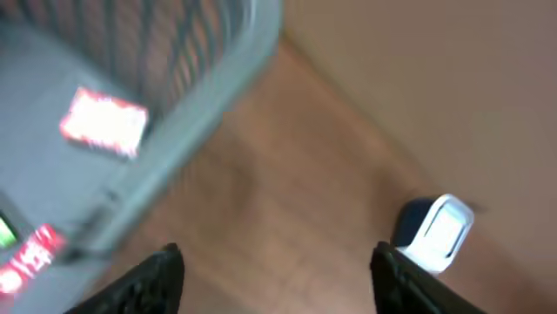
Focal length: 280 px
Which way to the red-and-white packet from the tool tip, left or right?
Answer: left
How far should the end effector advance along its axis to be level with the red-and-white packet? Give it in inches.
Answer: 9.0 inches
